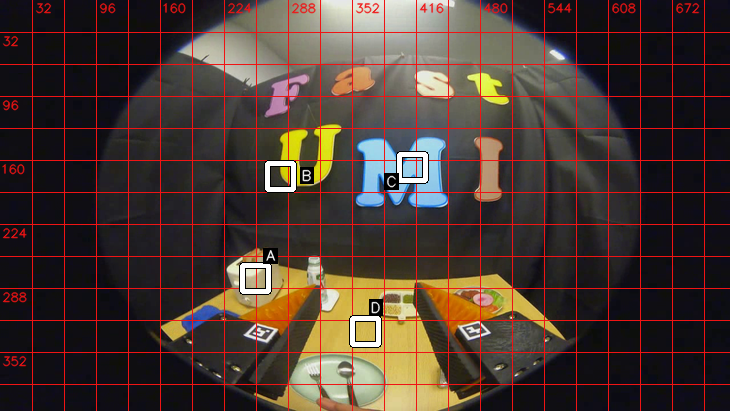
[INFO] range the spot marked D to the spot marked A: 37.0 centimetres
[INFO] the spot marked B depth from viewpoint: 71.4 centimetres
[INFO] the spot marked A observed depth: 46.0 centimetres
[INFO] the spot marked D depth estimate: 42.3 centimetres
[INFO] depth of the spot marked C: 61.9 centimetres
